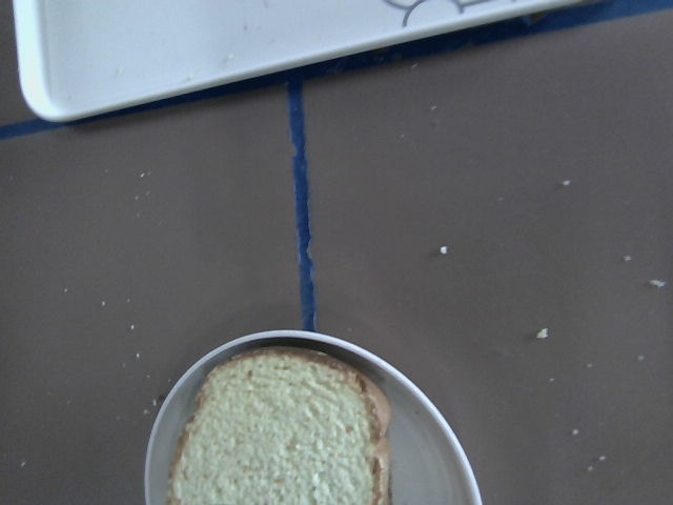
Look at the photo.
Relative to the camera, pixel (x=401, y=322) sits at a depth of 28 cm.
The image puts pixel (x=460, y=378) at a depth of 27 cm.
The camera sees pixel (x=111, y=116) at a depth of 34 cm.
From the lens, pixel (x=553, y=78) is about 25 cm away.
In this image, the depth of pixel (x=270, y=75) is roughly 30 cm.
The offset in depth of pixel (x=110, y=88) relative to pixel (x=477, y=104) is 7 cm.
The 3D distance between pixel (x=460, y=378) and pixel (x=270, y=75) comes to 21 cm.
